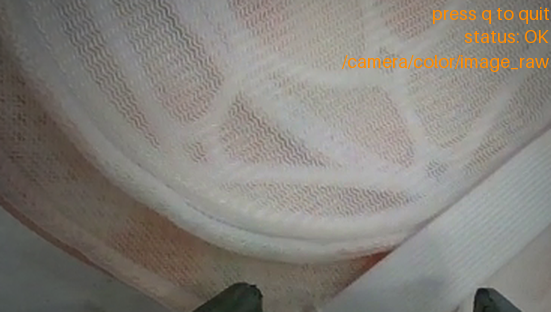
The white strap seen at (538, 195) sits 17.8 centimeters from the camera.
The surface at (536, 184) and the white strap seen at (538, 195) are 0.4 centimeters apart.
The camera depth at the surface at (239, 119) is 16.1 centimeters.
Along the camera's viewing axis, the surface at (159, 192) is 15.2 centimeters out.
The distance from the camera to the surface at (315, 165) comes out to 16.7 centimeters.
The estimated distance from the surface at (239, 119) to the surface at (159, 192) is 2.6 centimeters.
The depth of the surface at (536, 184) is 17.8 centimeters.
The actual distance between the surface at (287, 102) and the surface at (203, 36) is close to 2.5 centimeters.
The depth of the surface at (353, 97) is 16.8 centimeters.
